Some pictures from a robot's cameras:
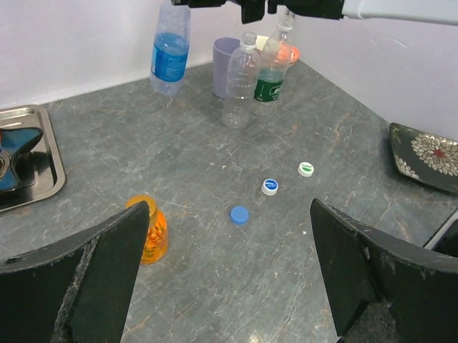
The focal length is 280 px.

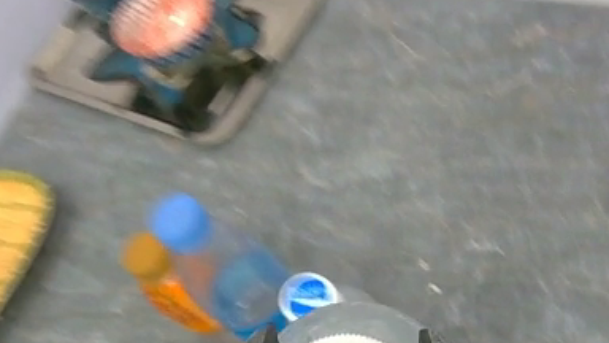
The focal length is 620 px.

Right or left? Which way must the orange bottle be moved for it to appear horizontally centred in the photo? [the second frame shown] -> Right.
